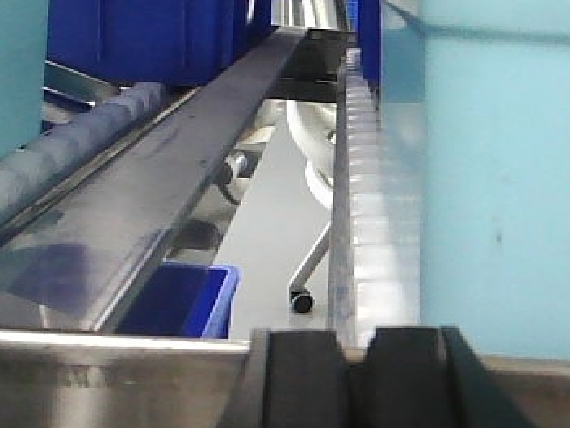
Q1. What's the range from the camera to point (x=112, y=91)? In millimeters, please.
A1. 650 millimeters

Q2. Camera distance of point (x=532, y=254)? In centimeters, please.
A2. 19.3 centimeters

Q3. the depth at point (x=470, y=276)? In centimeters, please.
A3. 19.7 centimeters

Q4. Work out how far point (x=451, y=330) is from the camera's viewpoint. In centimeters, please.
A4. 12.0 centimeters

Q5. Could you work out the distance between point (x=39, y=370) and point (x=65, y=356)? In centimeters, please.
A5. 0.8 centimeters

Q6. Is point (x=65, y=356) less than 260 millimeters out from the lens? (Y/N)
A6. Y

